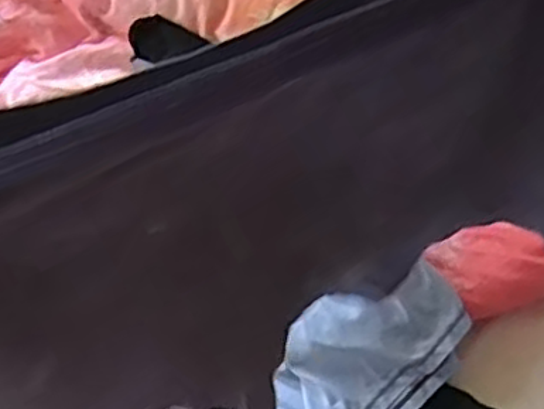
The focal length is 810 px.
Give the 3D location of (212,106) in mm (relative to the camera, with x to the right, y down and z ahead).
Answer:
(-27, -45, 376)

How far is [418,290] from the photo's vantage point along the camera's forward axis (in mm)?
819

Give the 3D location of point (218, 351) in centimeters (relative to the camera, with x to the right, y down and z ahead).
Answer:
(-2.9, 8.2, 46.5)

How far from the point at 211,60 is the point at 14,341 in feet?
0.540

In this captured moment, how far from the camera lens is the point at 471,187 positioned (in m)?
0.480

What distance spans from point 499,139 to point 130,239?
0.201 meters

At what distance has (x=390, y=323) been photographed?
0.810 meters

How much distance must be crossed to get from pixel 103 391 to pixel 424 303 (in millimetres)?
441

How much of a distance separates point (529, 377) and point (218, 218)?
20.60 inches

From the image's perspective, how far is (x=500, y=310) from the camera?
0.841m

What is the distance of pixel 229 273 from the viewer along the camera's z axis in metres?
0.442

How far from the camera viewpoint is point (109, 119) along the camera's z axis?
1.179 ft

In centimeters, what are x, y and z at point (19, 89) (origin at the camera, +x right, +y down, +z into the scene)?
(-33.6, -15.5, 111.0)

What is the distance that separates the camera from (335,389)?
833 millimetres

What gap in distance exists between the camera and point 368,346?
0.806 metres

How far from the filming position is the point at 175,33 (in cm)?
104.9
